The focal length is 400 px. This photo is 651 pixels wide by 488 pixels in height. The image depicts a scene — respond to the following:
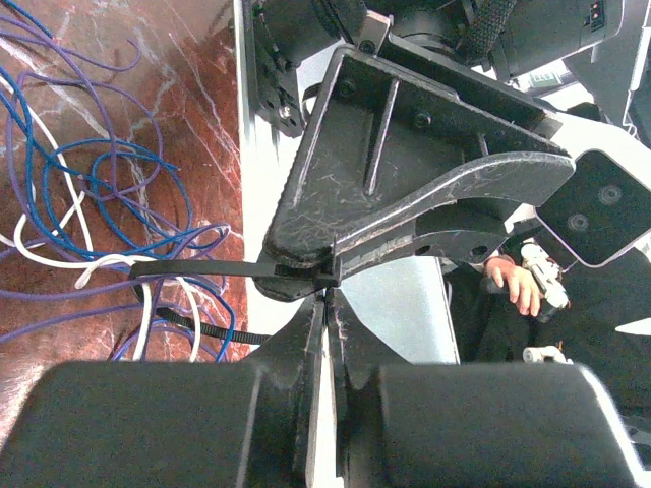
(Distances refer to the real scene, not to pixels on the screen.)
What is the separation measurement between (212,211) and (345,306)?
0.560 ft

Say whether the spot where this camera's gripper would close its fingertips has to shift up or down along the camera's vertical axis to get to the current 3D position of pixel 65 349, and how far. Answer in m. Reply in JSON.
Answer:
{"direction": "down", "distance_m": 0.026}

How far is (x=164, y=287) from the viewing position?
0.217m

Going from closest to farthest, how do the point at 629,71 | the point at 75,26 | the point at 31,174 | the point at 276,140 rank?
the point at 31,174
the point at 75,26
the point at 276,140
the point at 629,71

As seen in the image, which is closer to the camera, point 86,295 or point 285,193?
point 285,193

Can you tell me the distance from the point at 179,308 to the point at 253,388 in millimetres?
204

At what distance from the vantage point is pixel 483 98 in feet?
0.500

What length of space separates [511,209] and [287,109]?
0.258m

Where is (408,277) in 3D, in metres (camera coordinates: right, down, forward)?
(0.120, 0.047, 0.586)

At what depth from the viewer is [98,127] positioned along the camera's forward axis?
20.6 cm

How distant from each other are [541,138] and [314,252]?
0.335 feet

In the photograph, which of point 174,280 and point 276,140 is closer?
point 174,280

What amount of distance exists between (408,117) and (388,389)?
130 millimetres

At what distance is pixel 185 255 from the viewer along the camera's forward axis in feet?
0.775

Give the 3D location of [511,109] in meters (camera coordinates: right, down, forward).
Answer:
(0.072, -0.053, 0.153)

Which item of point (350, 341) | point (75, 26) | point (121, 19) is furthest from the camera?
point (121, 19)

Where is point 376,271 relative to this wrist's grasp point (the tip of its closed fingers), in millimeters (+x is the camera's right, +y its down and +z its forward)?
(67, 14, 330)

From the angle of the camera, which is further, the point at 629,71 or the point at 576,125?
the point at 629,71

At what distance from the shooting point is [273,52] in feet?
1.196

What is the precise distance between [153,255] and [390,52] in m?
0.155

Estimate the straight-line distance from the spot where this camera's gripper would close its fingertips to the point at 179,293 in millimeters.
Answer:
109

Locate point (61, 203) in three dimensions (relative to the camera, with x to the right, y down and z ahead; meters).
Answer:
(-0.120, -0.019, 0.179)

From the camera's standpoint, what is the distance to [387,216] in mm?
122

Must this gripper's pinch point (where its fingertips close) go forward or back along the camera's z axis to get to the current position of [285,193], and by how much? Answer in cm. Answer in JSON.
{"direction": "back", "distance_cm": 3.5}

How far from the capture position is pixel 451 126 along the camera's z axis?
0.479 ft

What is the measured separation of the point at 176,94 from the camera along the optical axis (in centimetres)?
26.4

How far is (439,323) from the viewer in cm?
67.9
